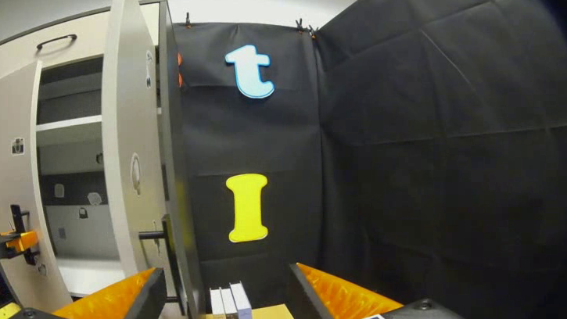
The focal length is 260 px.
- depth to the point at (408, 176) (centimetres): 68
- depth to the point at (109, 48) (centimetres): 18
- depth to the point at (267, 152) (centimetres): 96
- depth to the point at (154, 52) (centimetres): 37
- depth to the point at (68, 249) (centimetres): 54
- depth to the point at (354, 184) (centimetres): 88
